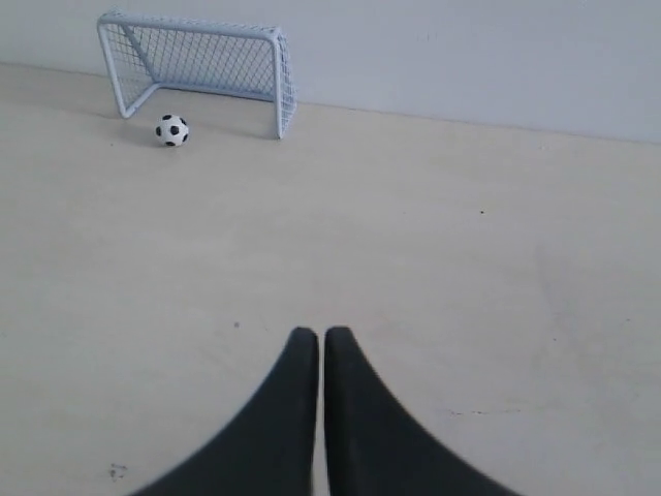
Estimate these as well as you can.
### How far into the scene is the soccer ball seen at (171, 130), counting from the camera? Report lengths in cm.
around 57.3 cm

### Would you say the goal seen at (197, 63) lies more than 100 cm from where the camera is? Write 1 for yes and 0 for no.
0

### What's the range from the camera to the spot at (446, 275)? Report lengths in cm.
around 45.1 cm

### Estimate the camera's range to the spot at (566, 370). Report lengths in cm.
around 38.6 cm

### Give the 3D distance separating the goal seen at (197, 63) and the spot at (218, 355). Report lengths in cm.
around 40.2 cm

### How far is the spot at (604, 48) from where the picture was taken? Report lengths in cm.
around 54.0 cm

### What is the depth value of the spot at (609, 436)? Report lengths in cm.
around 35.0 cm

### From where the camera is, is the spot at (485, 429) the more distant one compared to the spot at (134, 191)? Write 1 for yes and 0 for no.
0

